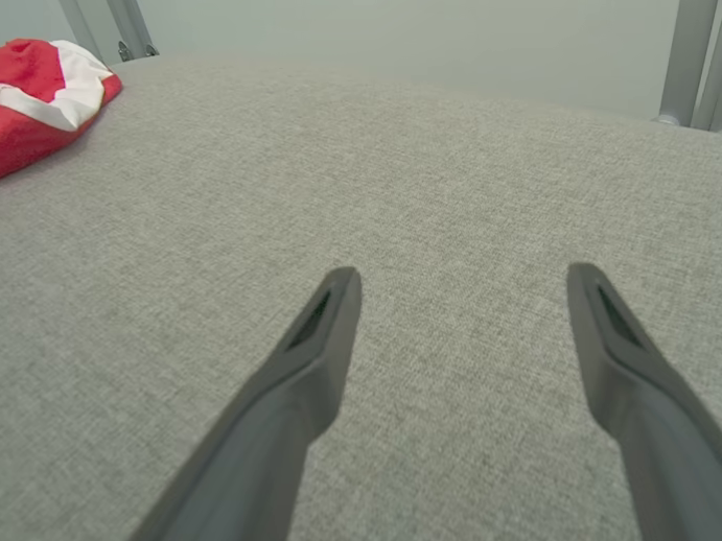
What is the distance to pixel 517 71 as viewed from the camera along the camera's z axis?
2.061 feet

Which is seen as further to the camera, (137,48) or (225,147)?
(137,48)

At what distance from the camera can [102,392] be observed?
171 millimetres

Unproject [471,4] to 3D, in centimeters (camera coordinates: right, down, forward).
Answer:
(13.8, -33.5, 61.6)

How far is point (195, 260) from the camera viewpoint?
21.4cm

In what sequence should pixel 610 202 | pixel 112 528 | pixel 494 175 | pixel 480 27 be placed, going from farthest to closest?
pixel 480 27 → pixel 494 175 → pixel 610 202 → pixel 112 528

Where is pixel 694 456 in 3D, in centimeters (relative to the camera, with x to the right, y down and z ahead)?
(4.3, 2.4, 6.1)

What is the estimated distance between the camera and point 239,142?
0.30m

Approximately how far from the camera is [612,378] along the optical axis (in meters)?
0.08

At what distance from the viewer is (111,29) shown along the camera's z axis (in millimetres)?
1044

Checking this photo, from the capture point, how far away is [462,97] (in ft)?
1.08

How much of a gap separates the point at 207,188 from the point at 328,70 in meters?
0.21

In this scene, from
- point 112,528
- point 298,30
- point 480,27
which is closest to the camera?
point 112,528

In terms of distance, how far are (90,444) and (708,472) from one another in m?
0.15

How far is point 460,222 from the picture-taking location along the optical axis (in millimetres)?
203

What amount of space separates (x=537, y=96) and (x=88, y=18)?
2.823 ft

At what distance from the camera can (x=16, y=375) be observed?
0.18 metres

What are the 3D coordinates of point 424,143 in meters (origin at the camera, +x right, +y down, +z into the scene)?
(0.034, -0.067, 0.267)

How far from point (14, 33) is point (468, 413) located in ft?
3.60

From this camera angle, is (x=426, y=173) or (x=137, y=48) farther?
(x=137, y=48)

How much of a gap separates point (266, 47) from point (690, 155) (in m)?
0.80

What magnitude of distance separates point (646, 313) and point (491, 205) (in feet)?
0.27
